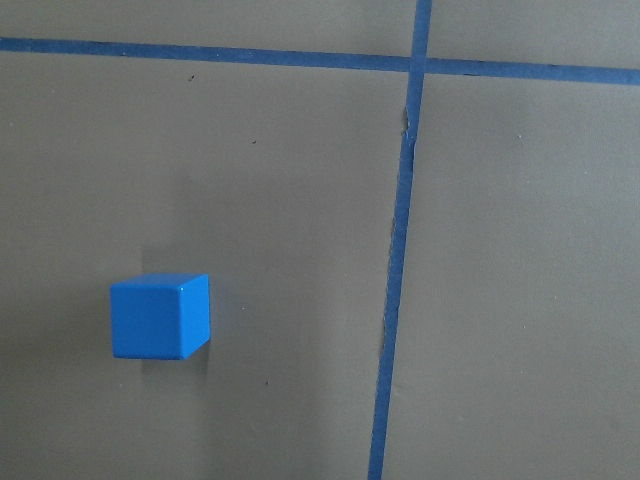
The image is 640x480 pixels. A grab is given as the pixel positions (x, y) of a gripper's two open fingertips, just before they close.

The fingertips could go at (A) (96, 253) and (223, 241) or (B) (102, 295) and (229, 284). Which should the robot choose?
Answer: B

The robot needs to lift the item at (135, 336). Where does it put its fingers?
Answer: [[108, 322], [226, 304]]

